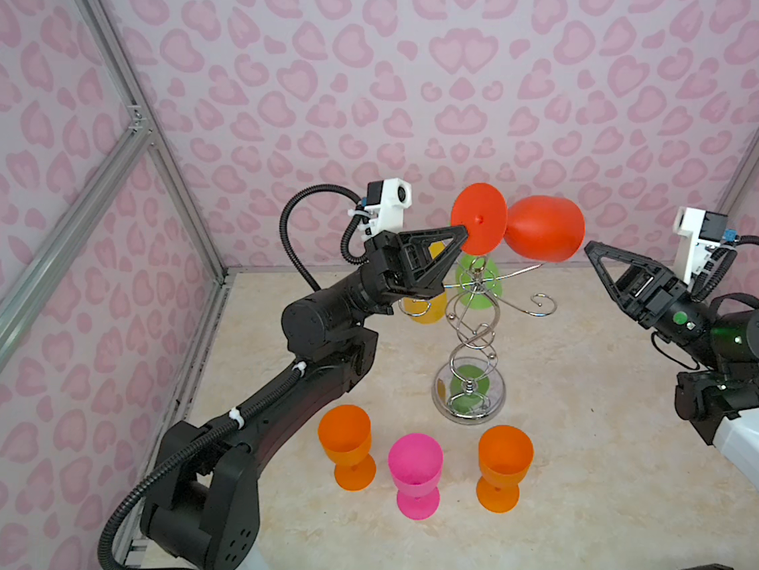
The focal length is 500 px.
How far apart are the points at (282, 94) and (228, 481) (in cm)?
75.0
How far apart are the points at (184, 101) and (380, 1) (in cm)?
41.3
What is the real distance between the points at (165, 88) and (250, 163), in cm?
19.7
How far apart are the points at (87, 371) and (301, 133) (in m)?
0.57
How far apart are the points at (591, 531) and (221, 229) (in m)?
1.01
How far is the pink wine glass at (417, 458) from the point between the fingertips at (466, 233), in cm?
39.3
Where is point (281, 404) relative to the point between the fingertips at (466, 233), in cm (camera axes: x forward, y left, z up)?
-2.0, 19.5, -18.1
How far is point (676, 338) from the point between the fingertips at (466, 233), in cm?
27.7
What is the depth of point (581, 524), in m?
0.85
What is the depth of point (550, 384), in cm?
102.2
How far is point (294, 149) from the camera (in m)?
1.02
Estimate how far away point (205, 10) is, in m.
0.83
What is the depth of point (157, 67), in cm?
88.8
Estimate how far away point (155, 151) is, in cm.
98.2
